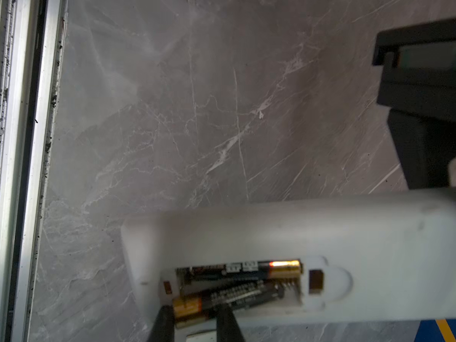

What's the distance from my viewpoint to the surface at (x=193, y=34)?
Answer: 0.237 metres
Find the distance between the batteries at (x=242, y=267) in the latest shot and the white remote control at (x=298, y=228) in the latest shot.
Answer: 0.024 metres
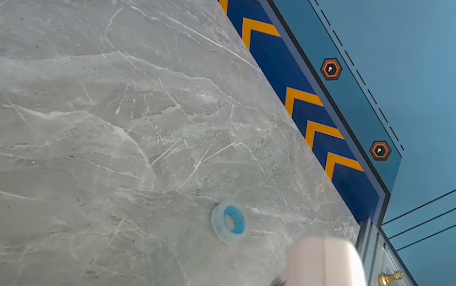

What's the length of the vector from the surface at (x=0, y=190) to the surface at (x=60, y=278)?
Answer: 0.075 metres
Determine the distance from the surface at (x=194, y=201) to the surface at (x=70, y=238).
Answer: 0.136 metres
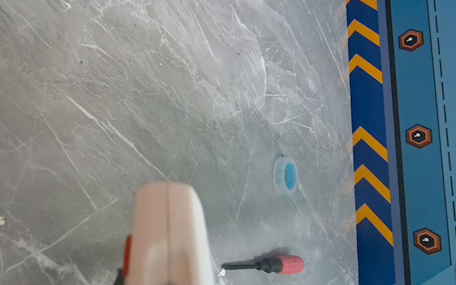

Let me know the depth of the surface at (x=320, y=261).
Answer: 0.587 metres
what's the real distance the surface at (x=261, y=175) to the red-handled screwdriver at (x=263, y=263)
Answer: 0.103 metres
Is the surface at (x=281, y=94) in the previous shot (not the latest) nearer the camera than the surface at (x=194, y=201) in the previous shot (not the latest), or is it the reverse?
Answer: the surface at (x=194, y=201) in the previous shot (not the latest)
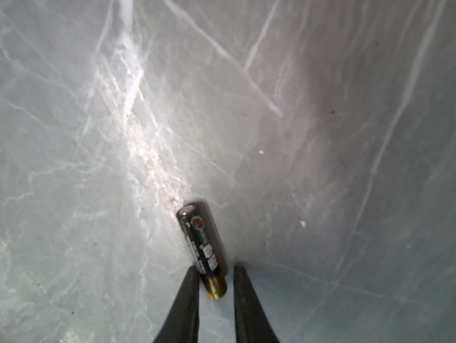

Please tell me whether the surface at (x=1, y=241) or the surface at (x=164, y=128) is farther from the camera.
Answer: the surface at (x=1, y=241)
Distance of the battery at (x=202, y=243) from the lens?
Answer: 0.086 metres
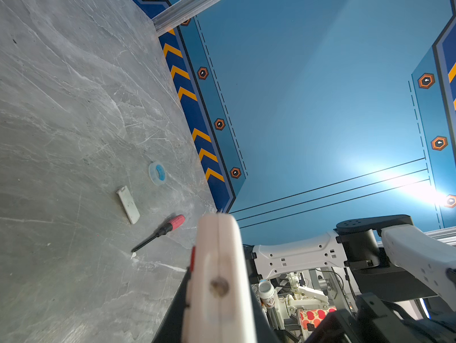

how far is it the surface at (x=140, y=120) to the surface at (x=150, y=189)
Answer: 0.153 metres
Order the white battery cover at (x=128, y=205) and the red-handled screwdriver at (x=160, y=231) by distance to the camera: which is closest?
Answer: the white battery cover
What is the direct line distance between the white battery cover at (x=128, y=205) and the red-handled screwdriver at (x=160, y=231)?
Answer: 0.090 metres
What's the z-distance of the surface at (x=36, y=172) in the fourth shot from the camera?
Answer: 0.085 metres
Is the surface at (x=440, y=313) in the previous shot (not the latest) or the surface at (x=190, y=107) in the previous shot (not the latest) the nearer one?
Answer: the surface at (x=190, y=107) in the previous shot (not the latest)
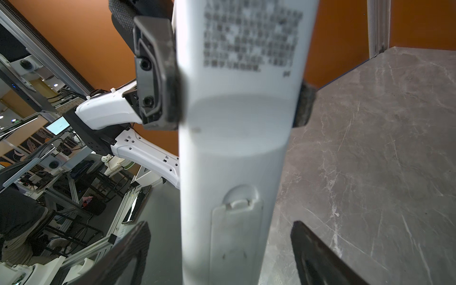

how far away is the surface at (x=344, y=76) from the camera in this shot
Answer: 0.597 metres
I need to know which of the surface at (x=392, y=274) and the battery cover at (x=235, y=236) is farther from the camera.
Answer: the surface at (x=392, y=274)
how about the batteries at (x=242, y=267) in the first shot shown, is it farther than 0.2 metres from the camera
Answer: no
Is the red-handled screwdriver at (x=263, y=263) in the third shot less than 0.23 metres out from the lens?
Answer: no
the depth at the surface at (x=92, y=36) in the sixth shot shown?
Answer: 0.512 metres
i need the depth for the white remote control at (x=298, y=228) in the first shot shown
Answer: 0.091 metres
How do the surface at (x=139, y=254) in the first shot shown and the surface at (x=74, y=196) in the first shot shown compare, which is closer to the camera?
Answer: the surface at (x=139, y=254) in the first shot shown
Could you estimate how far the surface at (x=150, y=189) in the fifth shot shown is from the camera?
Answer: 0.393 metres
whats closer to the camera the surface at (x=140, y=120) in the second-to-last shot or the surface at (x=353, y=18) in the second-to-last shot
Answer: the surface at (x=140, y=120) in the second-to-last shot
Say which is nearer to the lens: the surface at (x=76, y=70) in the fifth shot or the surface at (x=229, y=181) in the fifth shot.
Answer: the surface at (x=76, y=70) in the fifth shot
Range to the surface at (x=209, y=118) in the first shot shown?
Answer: 0.261 metres
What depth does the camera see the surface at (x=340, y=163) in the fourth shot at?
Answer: 0.079 metres
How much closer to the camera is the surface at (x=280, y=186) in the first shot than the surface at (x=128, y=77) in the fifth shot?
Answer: 0.099 metres
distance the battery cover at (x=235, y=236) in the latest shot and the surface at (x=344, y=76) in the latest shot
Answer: 0.737 metres
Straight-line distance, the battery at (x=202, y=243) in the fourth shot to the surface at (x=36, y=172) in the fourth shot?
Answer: 0.083 metres
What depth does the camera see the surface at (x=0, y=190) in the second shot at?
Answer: 0.313 metres
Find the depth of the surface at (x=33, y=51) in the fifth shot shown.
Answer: 0.233 metres
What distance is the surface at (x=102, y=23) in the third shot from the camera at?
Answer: 0.237 metres
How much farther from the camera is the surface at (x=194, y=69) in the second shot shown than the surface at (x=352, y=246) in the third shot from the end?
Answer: 0.465 metres
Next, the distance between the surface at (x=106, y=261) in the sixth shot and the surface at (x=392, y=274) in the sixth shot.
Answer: 0.366 metres
